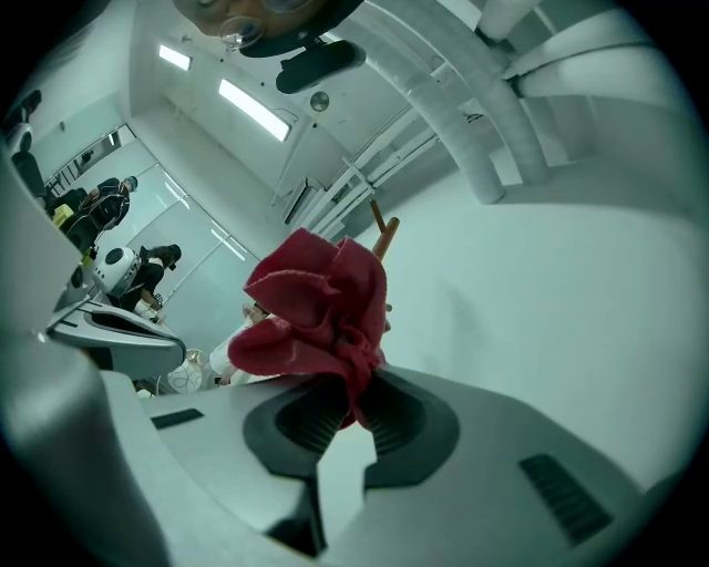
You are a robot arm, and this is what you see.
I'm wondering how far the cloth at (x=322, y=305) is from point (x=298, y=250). Around 3.4 cm, point to point.
